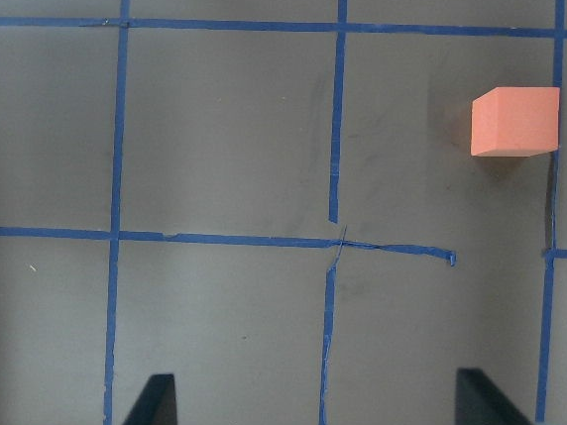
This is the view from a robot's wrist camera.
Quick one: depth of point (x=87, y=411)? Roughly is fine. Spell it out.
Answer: Five hundred twenty-one millimetres.
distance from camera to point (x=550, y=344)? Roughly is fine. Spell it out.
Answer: Five hundred eight millimetres.
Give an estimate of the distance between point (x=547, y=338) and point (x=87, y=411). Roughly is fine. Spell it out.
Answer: Five hundred twenty-three millimetres.
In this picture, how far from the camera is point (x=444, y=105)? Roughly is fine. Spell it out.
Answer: Five hundred nine millimetres.
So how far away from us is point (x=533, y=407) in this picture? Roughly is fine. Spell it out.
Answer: Five hundred nine millimetres.
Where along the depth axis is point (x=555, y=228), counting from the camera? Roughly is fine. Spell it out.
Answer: Five hundred seven millimetres.
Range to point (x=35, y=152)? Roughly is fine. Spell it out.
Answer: Five hundred twenty millimetres.
